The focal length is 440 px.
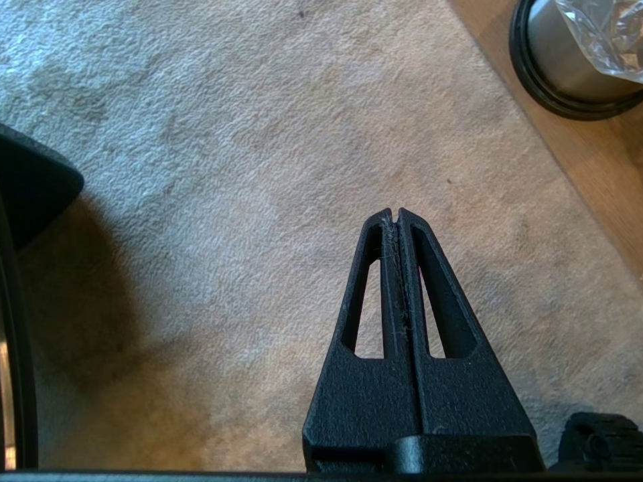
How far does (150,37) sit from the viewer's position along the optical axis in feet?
2.148

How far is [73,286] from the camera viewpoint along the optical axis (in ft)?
2.179

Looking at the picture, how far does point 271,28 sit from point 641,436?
0.737 meters

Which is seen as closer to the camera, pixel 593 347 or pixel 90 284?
pixel 593 347

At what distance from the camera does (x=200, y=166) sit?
0.648 meters

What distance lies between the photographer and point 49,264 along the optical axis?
667 millimetres

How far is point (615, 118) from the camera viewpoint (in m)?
0.608

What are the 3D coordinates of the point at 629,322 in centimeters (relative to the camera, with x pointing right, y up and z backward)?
(45.2, -12.0, -60.1)

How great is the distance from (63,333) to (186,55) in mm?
442

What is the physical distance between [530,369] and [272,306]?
38.9cm

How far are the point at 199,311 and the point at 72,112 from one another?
1.127 feet

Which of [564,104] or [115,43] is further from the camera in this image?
[115,43]

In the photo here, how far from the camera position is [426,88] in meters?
0.626

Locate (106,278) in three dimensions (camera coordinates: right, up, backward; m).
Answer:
(-0.311, -0.055, -0.659)

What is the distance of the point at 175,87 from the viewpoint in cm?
65.1

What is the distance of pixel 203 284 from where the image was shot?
0.646m

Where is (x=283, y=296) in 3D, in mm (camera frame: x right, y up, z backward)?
(-54, -81, -638)

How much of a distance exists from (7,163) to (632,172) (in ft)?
2.577

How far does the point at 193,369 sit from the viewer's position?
64.9 cm

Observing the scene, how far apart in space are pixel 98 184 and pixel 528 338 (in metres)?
0.665
